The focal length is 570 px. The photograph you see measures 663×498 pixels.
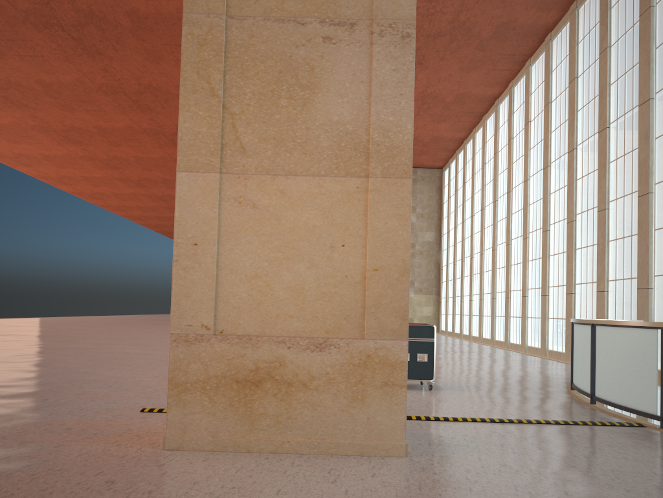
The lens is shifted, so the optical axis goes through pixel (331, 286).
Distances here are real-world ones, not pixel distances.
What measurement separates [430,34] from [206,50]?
27.9 m

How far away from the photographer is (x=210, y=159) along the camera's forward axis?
7347 mm

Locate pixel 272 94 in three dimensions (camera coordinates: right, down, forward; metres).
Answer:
(-0.77, -2.48, 7.41)

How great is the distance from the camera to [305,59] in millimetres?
7431

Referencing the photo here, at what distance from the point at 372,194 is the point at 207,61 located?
2.74m

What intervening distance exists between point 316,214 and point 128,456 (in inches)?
146

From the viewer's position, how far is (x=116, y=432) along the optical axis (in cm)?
805

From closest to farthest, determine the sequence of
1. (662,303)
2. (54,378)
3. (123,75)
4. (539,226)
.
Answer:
1. (54,378)
2. (662,303)
3. (539,226)
4. (123,75)

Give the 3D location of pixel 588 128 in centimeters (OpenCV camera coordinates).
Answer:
(1192, -730, 2653)

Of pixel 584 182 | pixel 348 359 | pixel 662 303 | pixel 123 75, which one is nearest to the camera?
pixel 348 359

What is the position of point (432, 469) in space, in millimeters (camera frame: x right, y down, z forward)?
(1178, 2118, 6659)

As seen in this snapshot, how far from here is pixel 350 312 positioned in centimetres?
730

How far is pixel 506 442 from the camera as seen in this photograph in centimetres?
816

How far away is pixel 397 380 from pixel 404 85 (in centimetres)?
377

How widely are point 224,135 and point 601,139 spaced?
22371 mm

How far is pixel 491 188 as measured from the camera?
42890 mm

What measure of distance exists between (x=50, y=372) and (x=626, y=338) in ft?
43.7

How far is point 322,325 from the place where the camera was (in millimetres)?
7295

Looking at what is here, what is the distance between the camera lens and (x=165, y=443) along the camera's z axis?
717 centimetres

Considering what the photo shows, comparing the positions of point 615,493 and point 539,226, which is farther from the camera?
point 539,226

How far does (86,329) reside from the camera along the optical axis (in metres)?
38.6

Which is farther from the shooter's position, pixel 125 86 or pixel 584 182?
pixel 125 86

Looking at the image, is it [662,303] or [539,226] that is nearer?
[662,303]
